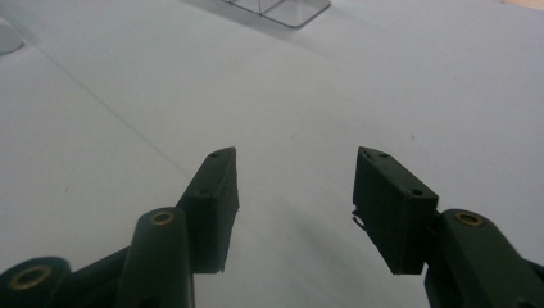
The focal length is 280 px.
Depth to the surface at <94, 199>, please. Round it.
16cm.
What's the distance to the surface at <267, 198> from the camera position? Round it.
15cm.
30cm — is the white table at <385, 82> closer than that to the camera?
Yes.
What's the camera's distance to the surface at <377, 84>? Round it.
20cm.
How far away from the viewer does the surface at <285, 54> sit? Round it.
23cm.
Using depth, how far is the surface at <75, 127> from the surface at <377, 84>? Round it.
22cm.
